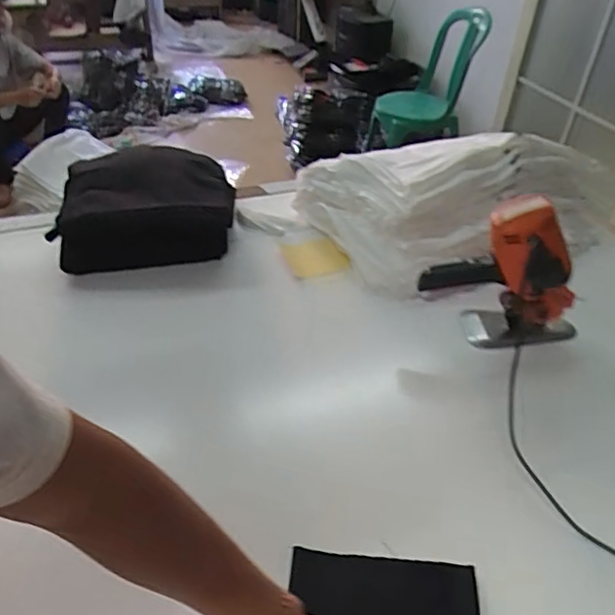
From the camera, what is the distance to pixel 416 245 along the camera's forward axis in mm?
1041

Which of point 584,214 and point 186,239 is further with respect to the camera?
point 584,214

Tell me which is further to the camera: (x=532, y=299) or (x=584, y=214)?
(x=584, y=214)

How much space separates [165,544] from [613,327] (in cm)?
82.2

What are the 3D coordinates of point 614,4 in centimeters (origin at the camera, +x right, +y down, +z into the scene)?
(87.2, -86.1, 162.9)

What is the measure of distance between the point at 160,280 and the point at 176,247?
0.07 meters

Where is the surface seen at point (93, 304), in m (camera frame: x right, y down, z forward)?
(-0.370, -0.006, 0.995)

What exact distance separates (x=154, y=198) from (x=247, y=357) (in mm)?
337

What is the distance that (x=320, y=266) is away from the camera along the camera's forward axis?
1115mm

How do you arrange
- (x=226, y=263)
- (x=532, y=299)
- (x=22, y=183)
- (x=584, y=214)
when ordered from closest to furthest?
(x=532, y=299) → (x=226, y=263) → (x=584, y=214) → (x=22, y=183)

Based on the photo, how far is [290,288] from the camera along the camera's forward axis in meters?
1.05

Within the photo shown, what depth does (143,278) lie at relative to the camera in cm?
103.2

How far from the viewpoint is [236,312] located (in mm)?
1031

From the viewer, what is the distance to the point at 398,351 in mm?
946

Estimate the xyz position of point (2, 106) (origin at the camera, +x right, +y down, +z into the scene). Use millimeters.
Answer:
(-1294, -853, 2433)

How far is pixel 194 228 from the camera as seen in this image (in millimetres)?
1022

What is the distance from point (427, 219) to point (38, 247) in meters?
0.71

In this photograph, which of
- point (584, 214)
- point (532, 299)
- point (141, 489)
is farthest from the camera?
point (584, 214)

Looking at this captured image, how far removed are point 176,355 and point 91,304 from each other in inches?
6.79

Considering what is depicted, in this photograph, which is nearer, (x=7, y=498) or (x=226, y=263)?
(x=7, y=498)

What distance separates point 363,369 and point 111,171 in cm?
60.6

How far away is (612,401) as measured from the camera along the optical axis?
2.860 feet

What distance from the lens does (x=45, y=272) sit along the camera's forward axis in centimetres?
101.4
